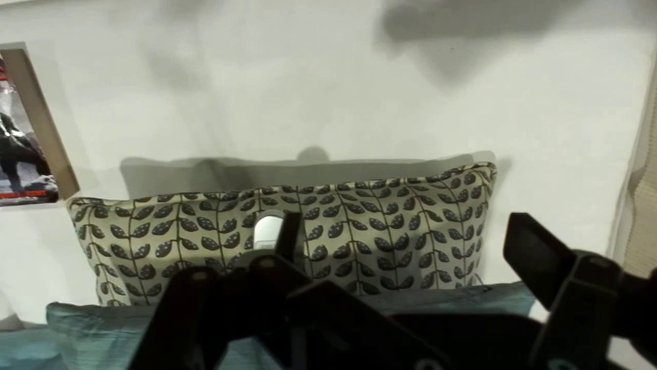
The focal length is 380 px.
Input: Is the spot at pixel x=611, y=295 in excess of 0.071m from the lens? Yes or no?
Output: yes
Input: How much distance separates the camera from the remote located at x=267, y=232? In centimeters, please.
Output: approx. 34.6cm
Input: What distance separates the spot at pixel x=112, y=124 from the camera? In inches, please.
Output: approx. 17.7in
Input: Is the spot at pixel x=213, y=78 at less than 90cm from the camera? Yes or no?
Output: yes
